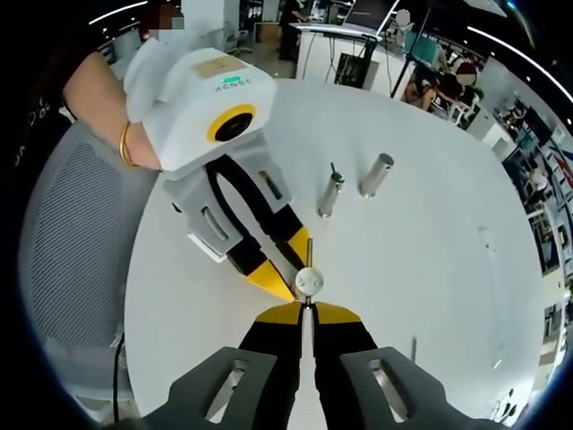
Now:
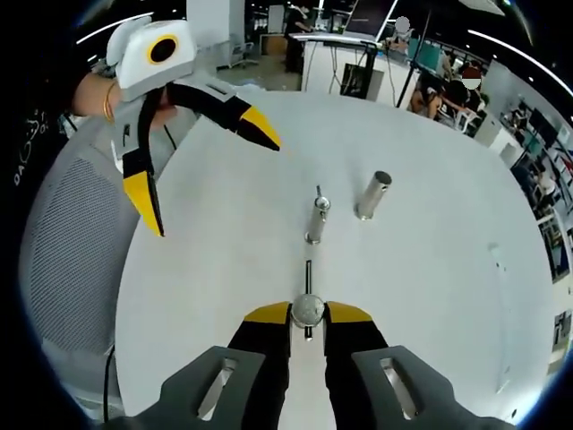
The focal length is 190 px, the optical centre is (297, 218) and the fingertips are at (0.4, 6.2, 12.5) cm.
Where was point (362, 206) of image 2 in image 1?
[365, 184]
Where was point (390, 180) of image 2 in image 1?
[392, 162]
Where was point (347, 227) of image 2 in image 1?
[352, 203]
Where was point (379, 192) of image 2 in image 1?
[383, 172]
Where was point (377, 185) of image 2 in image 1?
[381, 165]
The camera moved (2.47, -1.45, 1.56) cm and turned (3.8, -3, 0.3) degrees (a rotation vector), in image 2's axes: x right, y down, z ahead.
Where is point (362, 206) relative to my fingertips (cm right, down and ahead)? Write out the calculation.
In image 1: (365, 184)
Lens distortion: too large to triangulate
Depth by eye: about 20.9 cm
Right of the camera: about 7.4 cm
Down from the camera: about -1.4 cm
Offset = (right, down, depth) - fingertips = (7.4, -1.4, 20.9) - (0.4, 6.2, 12.5) = (7.0, -7.6, 8.4) cm
If I closed now, would that point be between the fingertips? no
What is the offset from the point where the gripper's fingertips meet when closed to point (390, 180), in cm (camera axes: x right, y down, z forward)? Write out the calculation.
In image 1: (392, 162)
Lens distortion: too large to triangulate
Depth by eye: about 17.0 cm
Right of the camera: about 9.2 cm
Down from the camera: about -3.8 cm
Offset = (right, down, depth) - fingertips = (9.2, -3.8, 17.0) - (0.4, 6.2, 12.5) = (8.8, -10.0, 4.5) cm
If I closed now, would that point be between the fingertips? no
